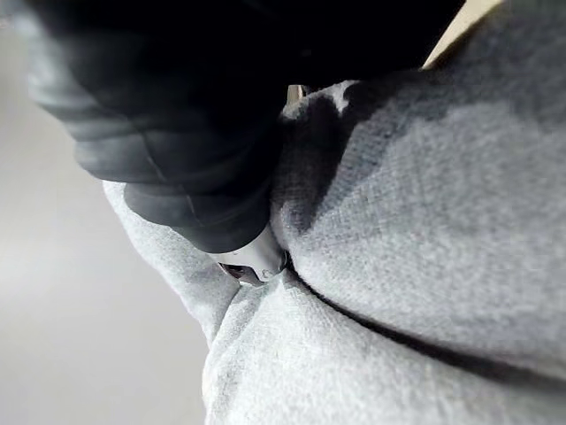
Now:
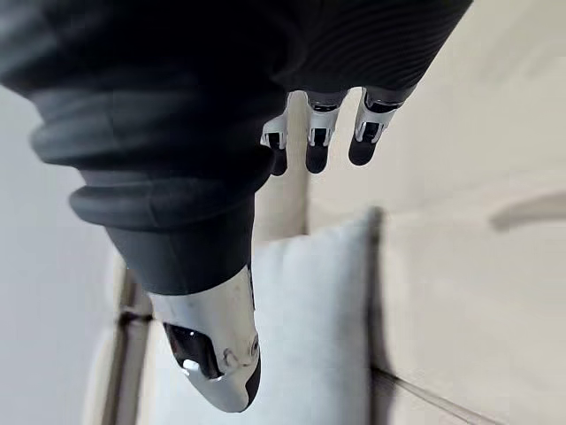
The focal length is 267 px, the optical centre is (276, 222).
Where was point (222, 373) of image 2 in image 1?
on the gripper
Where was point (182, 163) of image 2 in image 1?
on the gripper
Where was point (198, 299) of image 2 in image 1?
moved
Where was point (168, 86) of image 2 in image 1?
on the gripper
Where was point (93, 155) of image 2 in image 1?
on the gripper
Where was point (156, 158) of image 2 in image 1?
on the gripper
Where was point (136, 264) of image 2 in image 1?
on the gripper
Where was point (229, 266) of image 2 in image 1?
on the gripper
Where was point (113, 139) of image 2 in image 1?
on the gripper
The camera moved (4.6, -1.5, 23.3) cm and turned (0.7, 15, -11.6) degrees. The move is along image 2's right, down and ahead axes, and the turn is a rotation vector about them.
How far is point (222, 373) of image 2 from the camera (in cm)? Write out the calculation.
In image 1: it moves with the camera, so can't triangulate
Depth by eye ≈ 8.2 cm
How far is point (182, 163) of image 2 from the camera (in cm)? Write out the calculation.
In image 1: it moves with the camera, so can't triangulate
Depth by eye ≈ 5.2 cm
